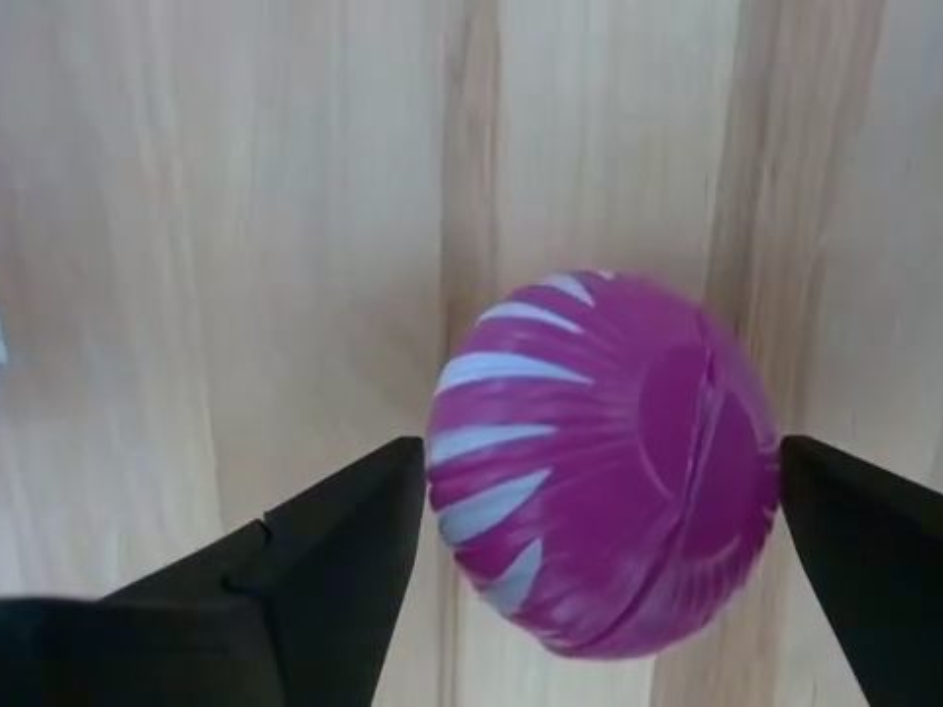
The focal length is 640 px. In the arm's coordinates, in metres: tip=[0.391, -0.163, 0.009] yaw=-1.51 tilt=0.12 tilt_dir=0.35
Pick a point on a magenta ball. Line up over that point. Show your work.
Magenta ball: pixel (606, 464)
Going straight down, the gripper lands at: (608, 470)
Gap right in the image ≈ -0.002 m
Gap up in the image ≈ 0.013 m
Image right, in the arm's axes = (cos(yaw), sin(yaw)) = (cos(-1.51), sin(-1.51)) = (0.061, -0.998)
Image up, in the arm's axes = (-sin(yaw), cos(yaw)) = (0.998, 0.061)
Move = gap right · image right + gap up · image up = -0.002 · (0.061, -0.998) + 0.013 · (0.998, 0.061) = (0.013, 0.003) m
Goal = tip + move = (0.391, -0.163) + (0.013, 0.003) = (0.404, -0.160) m
Distance to move = √(0.013² + 0.003²) = 0.013 m
Lined up to begin with (within 0.02 m)? 0.013 < 0.02, so yes
